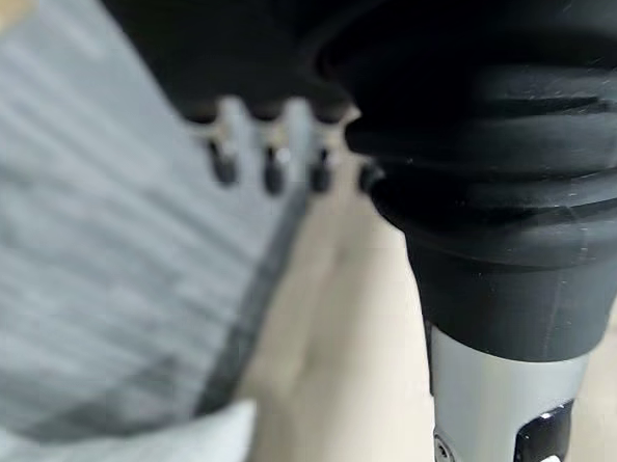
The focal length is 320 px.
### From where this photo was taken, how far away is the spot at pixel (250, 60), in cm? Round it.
The camera sees the spot at pixel (250, 60) at a depth of 8 cm.

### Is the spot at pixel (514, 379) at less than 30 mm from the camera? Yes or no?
no

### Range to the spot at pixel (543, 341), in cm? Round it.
Seen from the camera, the spot at pixel (543, 341) lies at a depth of 7 cm.

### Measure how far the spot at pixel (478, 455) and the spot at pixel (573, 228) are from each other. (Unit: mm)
As the crow flies, the spot at pixel (478, 455) to the spot at pixel (573, 228) is 73 mm.

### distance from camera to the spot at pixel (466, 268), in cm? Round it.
The spot at pixel (466, 268) sits 7 cm from the camera.

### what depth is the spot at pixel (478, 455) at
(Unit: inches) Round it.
The depth of the spot at pixel (478, 455) is 4 in.

